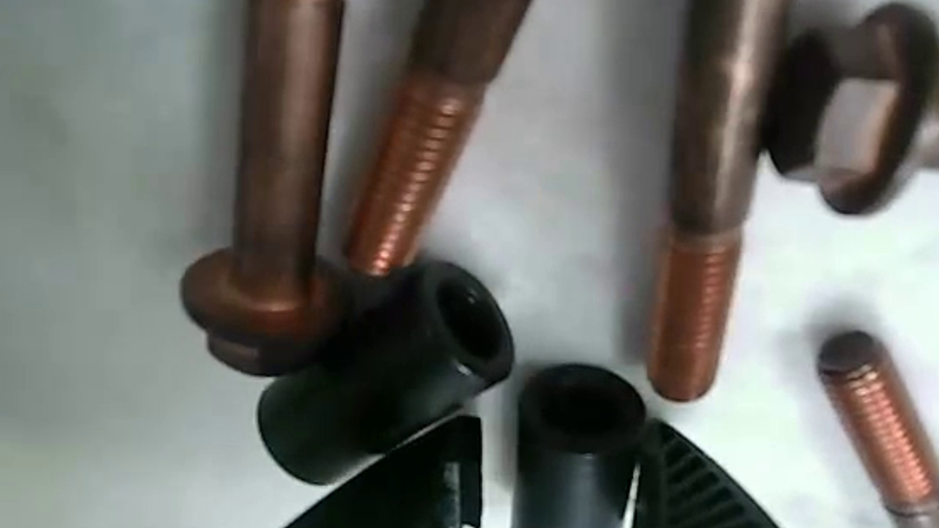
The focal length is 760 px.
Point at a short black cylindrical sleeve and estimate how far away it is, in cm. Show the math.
Position in the image: (578, 472)
Edge pixels: (518, 476), (630, 483)
Span in pixels = sqrt((630 - 518)^2 + (483 - 476)^2) = 112 px
Actual span ≈ 1.7 cm
Distance = focal length * actual span / span in pixels = 760 * 1.7 / 112 = 11.5 cm
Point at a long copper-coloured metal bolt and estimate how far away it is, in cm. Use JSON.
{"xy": [286, 117], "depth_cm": 8.0}
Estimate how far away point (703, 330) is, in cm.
9.5
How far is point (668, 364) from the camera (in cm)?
10.0
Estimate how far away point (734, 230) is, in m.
0.086
